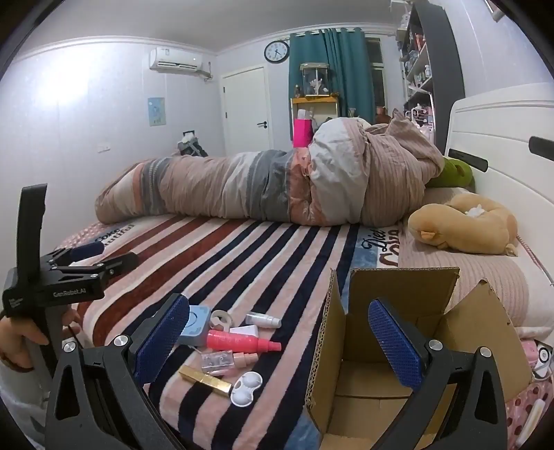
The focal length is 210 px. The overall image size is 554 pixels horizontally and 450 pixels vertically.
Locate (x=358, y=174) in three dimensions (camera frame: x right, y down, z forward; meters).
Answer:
(0.230, -0.173, 0.554)

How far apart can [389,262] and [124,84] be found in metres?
2.996

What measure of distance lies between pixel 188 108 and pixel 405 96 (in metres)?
3.001

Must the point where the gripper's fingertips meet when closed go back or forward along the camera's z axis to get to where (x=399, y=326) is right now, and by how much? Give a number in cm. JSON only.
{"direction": "back", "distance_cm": 5.2}

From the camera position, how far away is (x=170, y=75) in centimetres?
208.4

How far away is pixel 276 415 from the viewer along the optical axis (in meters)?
0.211

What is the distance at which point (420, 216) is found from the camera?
0.418 m

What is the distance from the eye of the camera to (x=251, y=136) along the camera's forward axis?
126.91 inches

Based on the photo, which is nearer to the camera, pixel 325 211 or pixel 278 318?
pixel 278 318

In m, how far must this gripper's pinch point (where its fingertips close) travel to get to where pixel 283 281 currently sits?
0.356

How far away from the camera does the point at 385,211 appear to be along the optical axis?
61.6 cm

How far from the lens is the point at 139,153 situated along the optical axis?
2059mm

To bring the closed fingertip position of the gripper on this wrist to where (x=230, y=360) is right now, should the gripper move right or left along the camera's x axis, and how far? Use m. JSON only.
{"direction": "left", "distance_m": 0.071}

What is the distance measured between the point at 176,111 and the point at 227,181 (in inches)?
101.90

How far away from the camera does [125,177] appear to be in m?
0.815

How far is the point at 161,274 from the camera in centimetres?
51.1

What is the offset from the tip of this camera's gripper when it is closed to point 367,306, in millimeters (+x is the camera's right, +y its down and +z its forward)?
(105, 46, 95)

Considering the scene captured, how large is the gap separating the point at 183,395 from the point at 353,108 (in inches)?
120.72

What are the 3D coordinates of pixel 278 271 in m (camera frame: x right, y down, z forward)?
(0.004, 0.085, 0.518)

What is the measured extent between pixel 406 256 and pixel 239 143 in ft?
11.326

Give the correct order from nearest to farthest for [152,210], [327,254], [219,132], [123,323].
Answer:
[123,323] < [327,254] < [152,210] < [219,132]

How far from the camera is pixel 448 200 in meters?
0.543

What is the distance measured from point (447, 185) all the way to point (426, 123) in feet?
4.506

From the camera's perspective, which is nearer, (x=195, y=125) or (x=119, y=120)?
(x=119, y=120)

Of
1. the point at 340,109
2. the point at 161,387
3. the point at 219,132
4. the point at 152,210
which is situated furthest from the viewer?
the point at 219,132

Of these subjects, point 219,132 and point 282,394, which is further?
point 219,132

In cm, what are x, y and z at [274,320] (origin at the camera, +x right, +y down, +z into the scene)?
(-0.4, 14.8, 35.6)
